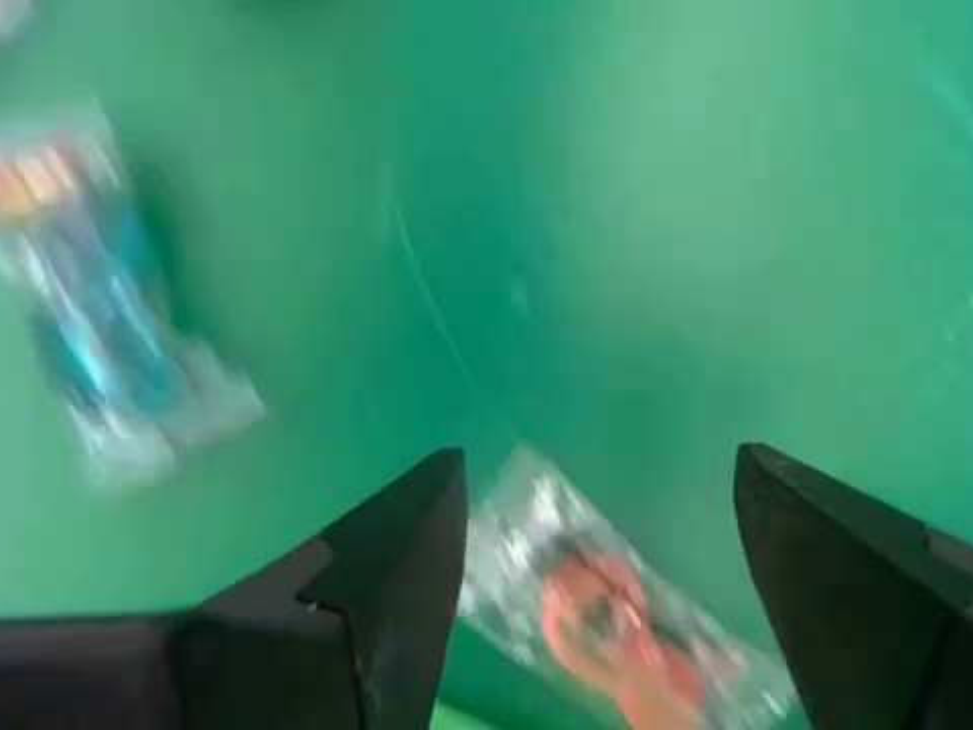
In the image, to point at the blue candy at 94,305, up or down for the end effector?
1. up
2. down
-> 1
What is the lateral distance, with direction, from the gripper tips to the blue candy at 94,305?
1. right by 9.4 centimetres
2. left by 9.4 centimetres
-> 2
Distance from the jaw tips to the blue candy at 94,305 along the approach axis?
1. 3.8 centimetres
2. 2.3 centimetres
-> 2
